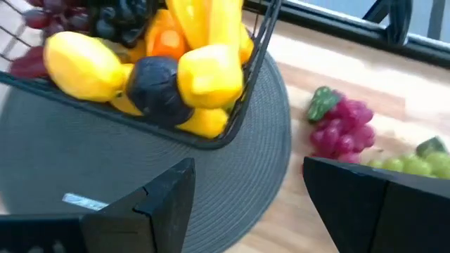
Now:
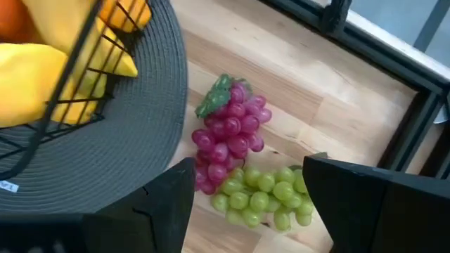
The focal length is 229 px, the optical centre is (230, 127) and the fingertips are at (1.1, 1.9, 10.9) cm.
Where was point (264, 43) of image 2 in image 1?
[340, 63]
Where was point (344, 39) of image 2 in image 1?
[410, 48]
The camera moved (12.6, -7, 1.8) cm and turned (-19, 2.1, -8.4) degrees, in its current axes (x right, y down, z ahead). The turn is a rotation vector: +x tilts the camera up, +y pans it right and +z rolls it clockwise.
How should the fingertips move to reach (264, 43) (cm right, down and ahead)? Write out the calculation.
Match in image 1: (340, 63)
Lens distortion: small
Without the rotation = (340, 63) rotated by (19, -2.1, 8.4) degrees = (361, -8)
Disparity in x = 361 - 264 = 97 px
Pixels from centre = 361 - 230 = 131 px
Depth = (focal length * move right - pixels from centre * move ahead) / disparity = (229 * 12.6 - 131 * 1.8) / 97 = (2885.4 - 235.8) / 97 = 2649.6 / 97 = 27.3 cm
Right of the camera = (x - centre x) * depth / focal length = (264 - 230) * 27.3 / 229 = 4.1 cm
Down from the camera = (y - centre y) * depth / focal length = (43 - 127) * 27.3 / 229 = -10.0 cm
Offset = (right, down, depth) - fingertips = (4.1, -10.0, 27.3) - (1.1, 1.9, 10.9) = (3.0, -11.9, 16.4) cm
Between the fingers? no
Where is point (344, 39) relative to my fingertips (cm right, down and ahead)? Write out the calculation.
Match in image 1: (410, 48)
Lens distortion: small
Without the rotation = (410, 48) rotated by (19, -2.1, 8.4) degrees = (442, -14)
Disparity in x = 442 - 344 = 98 px
Pixels from centre = 442 - 230 = 212 px
Depth = (focal length * move right - pixels from centre * move ahead) / disparity = (229 * 12.6 - 212 * 1.8) / 98 = (2885.4 - 381.6) / 98 = 2503.8 / 98 = 25.5 cm
Right of the camera: about 12.8 cm
Down from the camera: about -9.9 cm
Offset = (right, down, depth) - fingertips = (12.8, -9.9, 25.5) - (1.1, 1.9, 10.9) = (11.7, -11.8, 14.6) cm
Between the fingers? no
